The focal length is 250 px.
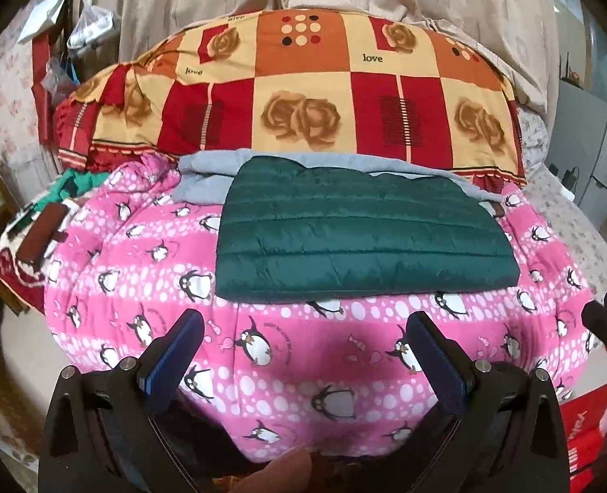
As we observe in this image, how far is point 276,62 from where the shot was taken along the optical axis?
540mm

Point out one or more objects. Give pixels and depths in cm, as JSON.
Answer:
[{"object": "pink penguin-print fleece blanket", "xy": [156, 265], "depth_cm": 34.4}, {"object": "dark green quilted puffer jacket", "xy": [359, 237], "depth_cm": 27.5}]

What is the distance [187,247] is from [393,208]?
1.041 feet

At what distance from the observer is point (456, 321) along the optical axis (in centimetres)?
28.4

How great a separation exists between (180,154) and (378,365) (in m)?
0.64

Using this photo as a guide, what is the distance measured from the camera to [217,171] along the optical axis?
54.0cm

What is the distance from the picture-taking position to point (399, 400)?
0.24 meters

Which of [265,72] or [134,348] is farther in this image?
[265,72]

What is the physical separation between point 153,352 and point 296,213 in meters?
0.25

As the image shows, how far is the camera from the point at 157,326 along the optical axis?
0.27m

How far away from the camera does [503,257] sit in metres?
0.28

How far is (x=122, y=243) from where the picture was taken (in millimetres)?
399

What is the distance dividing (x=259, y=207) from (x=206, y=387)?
242 millimetres

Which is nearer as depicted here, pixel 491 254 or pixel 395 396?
pixel 395 396

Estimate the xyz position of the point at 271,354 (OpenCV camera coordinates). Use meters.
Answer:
(-0.037, 0.127, 0.269)

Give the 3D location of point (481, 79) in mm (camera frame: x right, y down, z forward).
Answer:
(548, -518, 475)

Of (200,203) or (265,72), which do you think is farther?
(265,72)

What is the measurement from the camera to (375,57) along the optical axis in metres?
0.51
